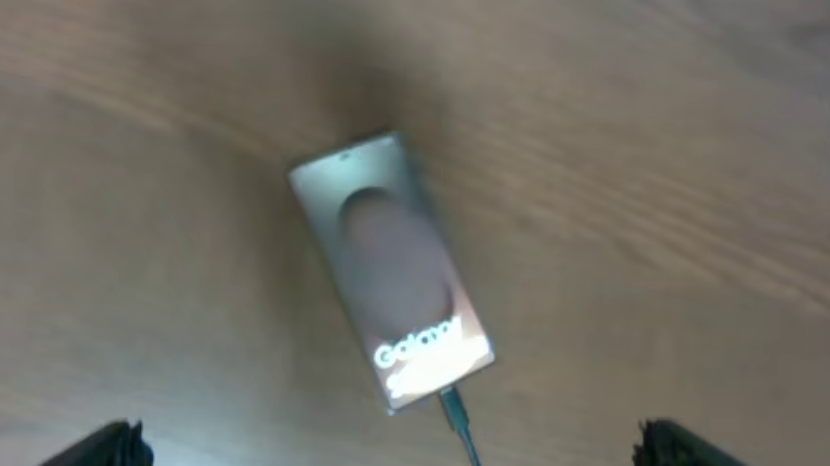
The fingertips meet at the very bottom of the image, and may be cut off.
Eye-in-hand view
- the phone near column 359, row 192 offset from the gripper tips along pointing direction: 256 mm
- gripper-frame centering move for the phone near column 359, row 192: 20 mm to the left and 40 mm down
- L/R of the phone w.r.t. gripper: left
